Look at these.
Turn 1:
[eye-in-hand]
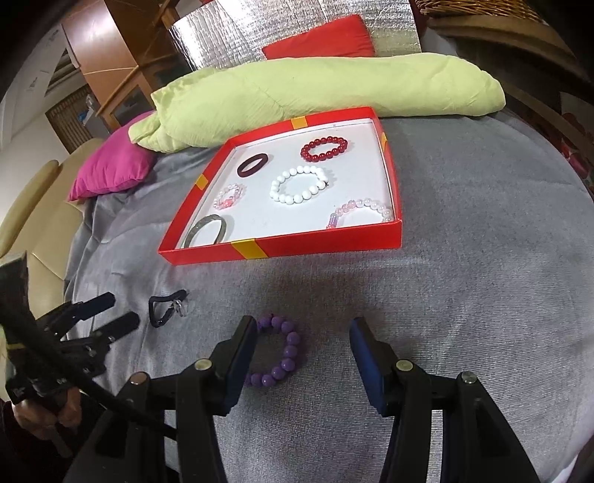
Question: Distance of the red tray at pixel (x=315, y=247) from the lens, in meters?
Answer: 0.186 m.

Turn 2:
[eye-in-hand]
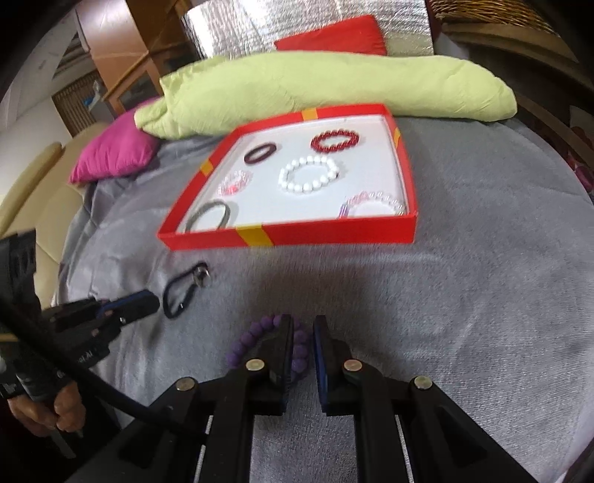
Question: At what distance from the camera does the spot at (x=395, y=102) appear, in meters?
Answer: 0.273 m.

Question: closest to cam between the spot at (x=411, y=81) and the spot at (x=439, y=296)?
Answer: The spot at (x=439, y=296).

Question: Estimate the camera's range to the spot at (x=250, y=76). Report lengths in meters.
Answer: 0.309 m.

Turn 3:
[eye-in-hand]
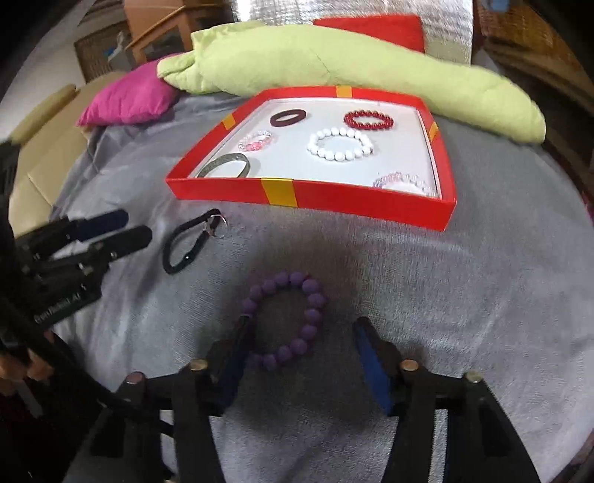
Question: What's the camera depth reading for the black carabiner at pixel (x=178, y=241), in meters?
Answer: 0.183 m.

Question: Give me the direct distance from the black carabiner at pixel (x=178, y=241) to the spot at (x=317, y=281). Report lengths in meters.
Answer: 0.129 m.

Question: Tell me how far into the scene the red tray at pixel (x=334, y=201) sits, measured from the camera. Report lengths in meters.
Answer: 0.162 m.

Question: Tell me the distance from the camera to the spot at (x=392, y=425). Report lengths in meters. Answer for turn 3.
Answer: 0.092 m.

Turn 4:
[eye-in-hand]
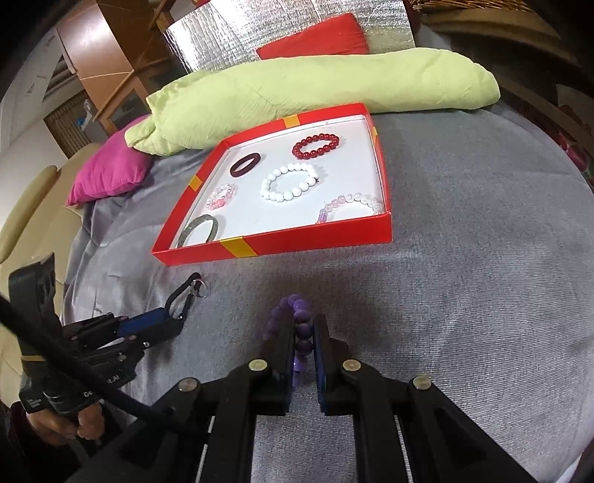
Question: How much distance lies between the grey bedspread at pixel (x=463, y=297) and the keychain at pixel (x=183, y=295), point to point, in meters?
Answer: 0.248 m.

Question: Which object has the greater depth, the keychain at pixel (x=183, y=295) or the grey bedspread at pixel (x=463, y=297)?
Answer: The keychain.

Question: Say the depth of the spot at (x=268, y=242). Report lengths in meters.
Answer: 0.187 m.

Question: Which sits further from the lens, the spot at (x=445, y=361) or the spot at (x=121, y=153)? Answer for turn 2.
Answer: The spot at (x=121, y=153).

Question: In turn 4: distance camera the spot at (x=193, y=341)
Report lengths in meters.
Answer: 0.178 m.

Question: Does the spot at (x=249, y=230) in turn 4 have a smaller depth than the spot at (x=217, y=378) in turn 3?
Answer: No.

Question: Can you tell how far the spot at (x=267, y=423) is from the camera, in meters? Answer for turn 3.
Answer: 0.103 m.

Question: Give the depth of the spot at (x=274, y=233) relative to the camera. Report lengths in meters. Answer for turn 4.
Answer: 0.175 m.

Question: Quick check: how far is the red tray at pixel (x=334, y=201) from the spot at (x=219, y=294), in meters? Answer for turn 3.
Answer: 0.105 m.

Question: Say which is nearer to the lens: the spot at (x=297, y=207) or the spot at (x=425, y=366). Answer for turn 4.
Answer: The spot at (x=425, y=366).

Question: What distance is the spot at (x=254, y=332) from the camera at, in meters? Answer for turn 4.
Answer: 0.165 m.

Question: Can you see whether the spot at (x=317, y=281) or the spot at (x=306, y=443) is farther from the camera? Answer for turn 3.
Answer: The spot at (x=317, y=281).

